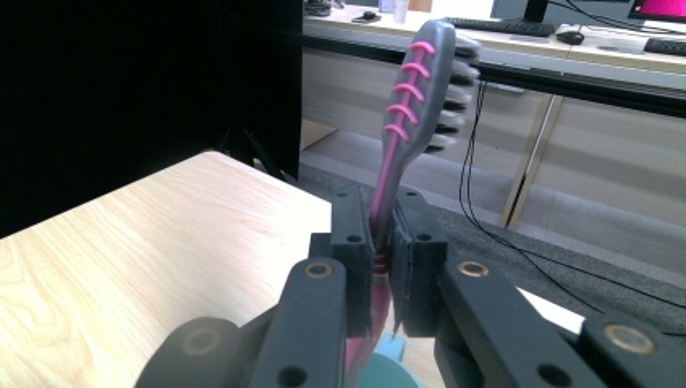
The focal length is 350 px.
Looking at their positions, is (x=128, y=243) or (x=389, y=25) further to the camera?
(x=389, y=25)

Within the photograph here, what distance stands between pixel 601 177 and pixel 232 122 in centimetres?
149.5

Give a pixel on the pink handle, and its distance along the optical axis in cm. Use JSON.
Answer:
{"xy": [377, 212], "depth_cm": 9.4}

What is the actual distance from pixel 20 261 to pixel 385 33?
1321 mm

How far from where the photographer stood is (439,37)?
0.078 m

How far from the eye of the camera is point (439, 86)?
80 mm

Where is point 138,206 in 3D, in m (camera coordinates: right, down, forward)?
(-0.317, 0.020, 0.544)

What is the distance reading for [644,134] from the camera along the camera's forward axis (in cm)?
110.7

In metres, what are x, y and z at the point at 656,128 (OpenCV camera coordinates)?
(0.973, -0.202, 1.083)

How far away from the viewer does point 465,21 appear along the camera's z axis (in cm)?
147.5

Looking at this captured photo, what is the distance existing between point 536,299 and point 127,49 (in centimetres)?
133.4

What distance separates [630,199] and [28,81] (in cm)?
191.3

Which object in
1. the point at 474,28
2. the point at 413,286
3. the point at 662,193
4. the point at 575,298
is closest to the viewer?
the point at 413,286

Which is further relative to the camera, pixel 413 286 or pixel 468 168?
pixel 468 168

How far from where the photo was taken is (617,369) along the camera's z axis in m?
0.049

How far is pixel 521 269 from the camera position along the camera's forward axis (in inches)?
54.38

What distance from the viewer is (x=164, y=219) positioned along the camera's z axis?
519 mm

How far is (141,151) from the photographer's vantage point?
1312 mm
